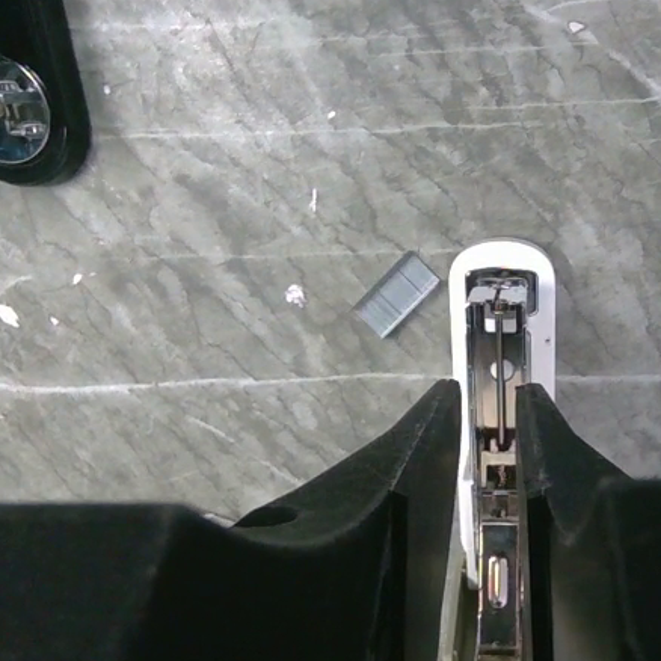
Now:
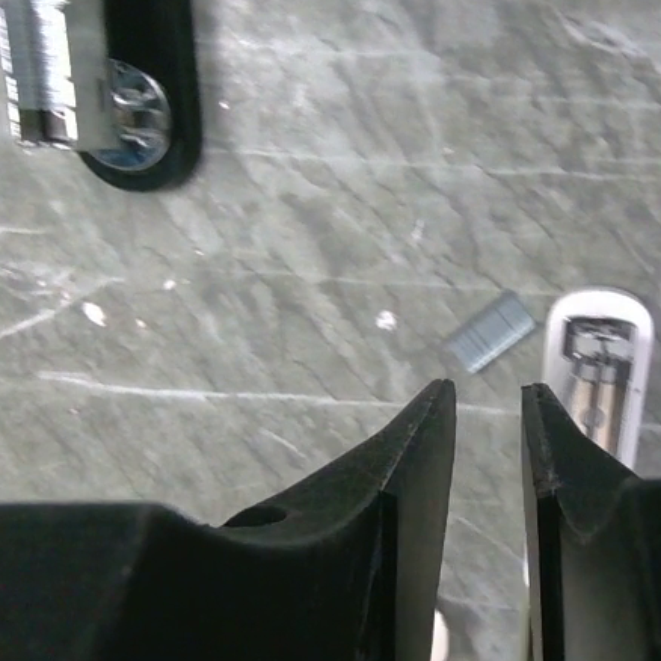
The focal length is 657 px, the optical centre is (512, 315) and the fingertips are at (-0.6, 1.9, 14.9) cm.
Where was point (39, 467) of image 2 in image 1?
out of view
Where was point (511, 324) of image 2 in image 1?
[417, 286]
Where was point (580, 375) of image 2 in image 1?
[481, 328]
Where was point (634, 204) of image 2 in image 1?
[523, 151]
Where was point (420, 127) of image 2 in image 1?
[301, 94]
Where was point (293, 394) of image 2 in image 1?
[213, 378]
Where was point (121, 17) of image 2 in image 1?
out of view
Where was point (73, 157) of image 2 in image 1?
out of view
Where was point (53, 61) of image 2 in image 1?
out of view
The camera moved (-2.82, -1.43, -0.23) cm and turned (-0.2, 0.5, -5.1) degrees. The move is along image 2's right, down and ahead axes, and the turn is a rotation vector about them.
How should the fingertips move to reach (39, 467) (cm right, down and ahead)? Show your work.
Same point in image 1: out of view, so can't triangulate
Estimated depth: about 22.7 cm
Right of the camera: about -16.6 cm
Down from the camera: about 5.3 cm
Offset = (right, down, depth) - fingertips = (-16.6, 5.3, 22.7) - (-0.6, 1.9, 14.9) = (-16.0, 3.4, 7.8) cm
Is that point where the fingertips would close? no
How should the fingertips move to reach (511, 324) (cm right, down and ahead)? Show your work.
Same point in image 1: (417, 286)
Lens distortion: small
With the camera's turn undone = (417, 286) rotated by (0.2, -0.5, 5.1) degrees = (414, 275)
Parallax in x = 414 - 511 = -97 px
Pixels from centre = 414 - 512 = -98 px
Depth = (focal length * move right - pixels from centre * move ahead) / parallax = (657 * (-2.82) - (-98) * (-0.23)) / (-97) = (-1852.74 - 22.54) / (-97) = -1875.28 / (-97) = 19.3 cm
Right of the camera = (x - centre x) * depth / focal length = (511 - 512) * 19.3 / 657 = 0.0 cm
Down from the camera = (y - centre y) * depth / focal length = (324 - 315) * 19.3 / 657 = 0.3 cm
Offset = (right, down, depth) - fingertips = (0.0, 0.3, 19.3) - (-0.6, 1.9, 14.9) = (0.6, -1.6, 4.4) cm
Is that point where the fingertips would close? no
